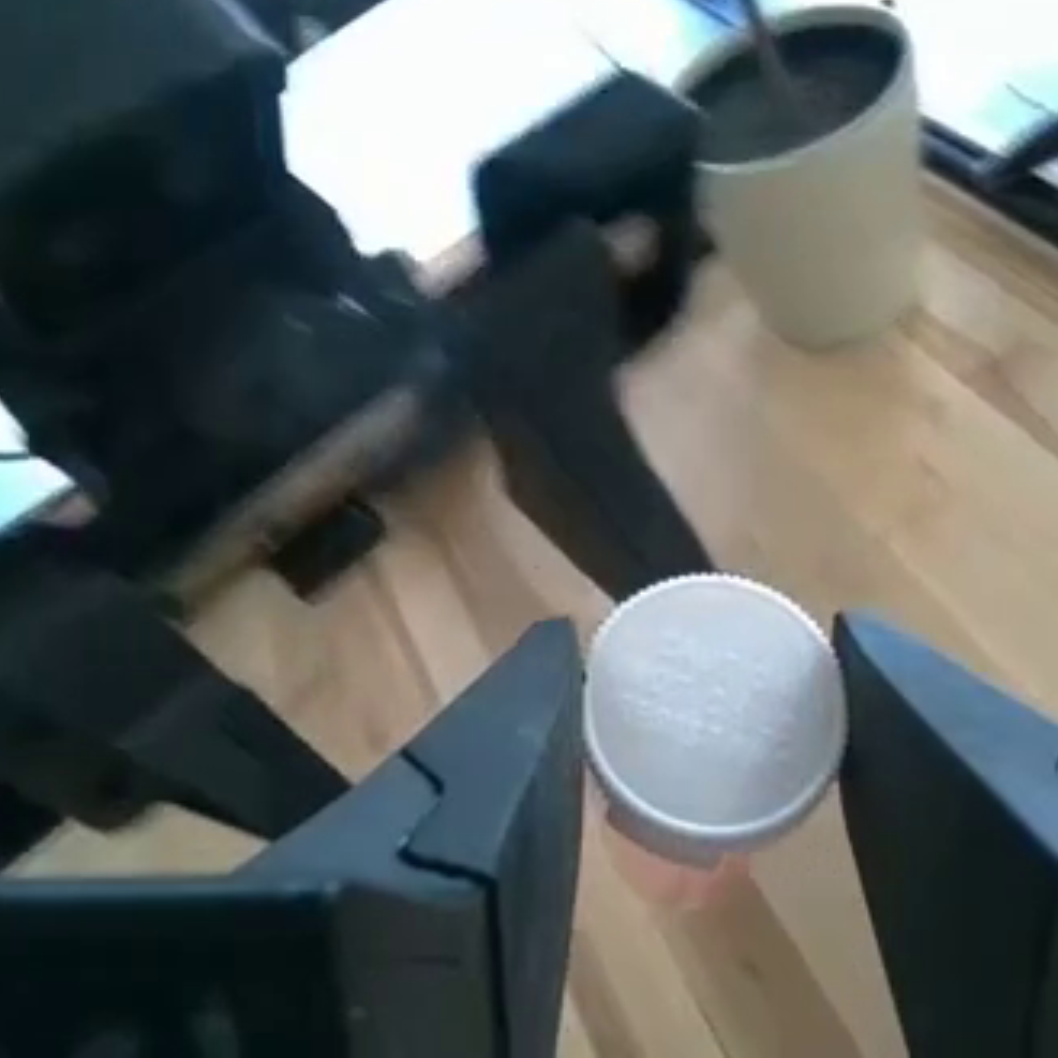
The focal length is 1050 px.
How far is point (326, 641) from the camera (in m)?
0.593
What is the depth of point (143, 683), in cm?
14.7
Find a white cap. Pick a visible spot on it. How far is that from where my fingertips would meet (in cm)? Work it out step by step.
Where the fingertips would meet: pixel (718, 657), depth ≈ 10.9 cm
White cap: pixel (712, 715), depth ≈ 10.2 cm
Forward = object depth - fingertip depth = 10.2 - 10.9 = -0.7 cm
Right of the fingertips ≈ -0.1 cm
Down from the fingertips ≈ 0.5 cm
Straight-line distance = √(forward² + right² + down²) = √((-0.7)² + (-0.1)² + 0.5²) = 0.9 cm
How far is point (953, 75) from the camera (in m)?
2.146
